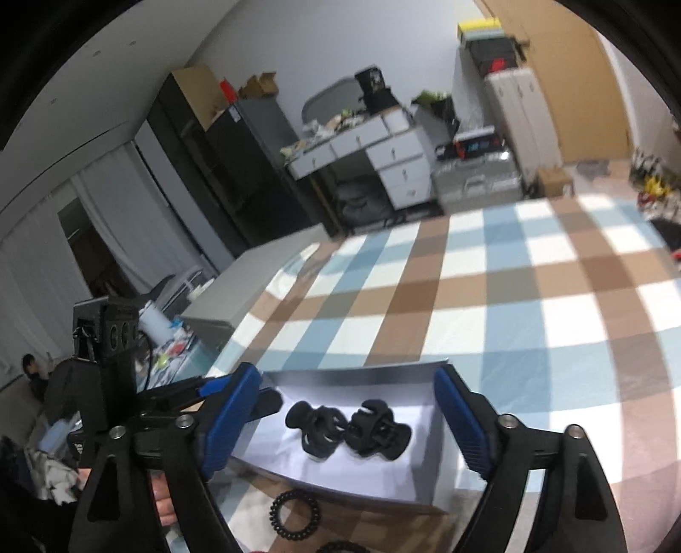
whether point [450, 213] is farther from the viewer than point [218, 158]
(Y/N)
N.

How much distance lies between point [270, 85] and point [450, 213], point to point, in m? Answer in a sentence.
A string stretched from point [270, 85] to point [450, 213] would measure 1.89 meters.

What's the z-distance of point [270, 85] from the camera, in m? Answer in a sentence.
The camera sees point [270, 85] at a depth of 1.66 meters.

